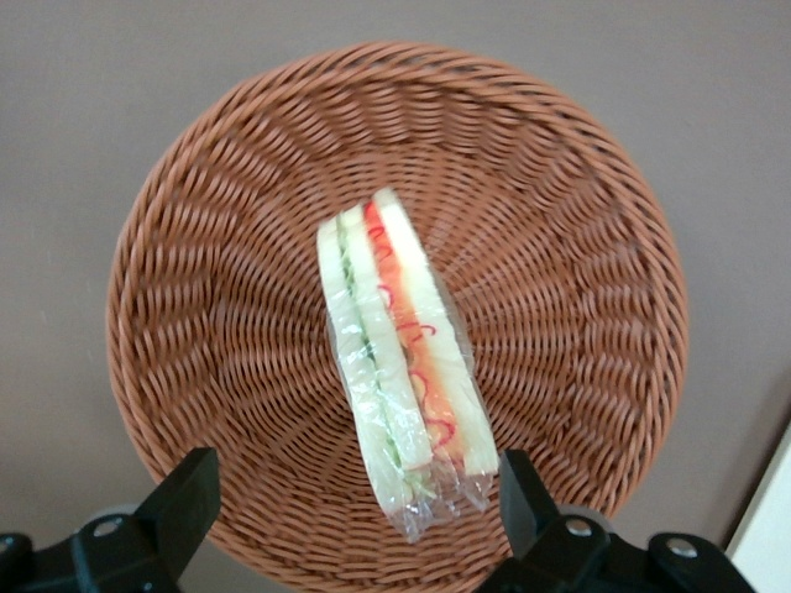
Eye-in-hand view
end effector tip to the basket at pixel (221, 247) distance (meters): 0.17
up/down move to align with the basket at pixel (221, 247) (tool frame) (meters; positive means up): 0.06
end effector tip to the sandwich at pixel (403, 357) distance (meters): 0.04
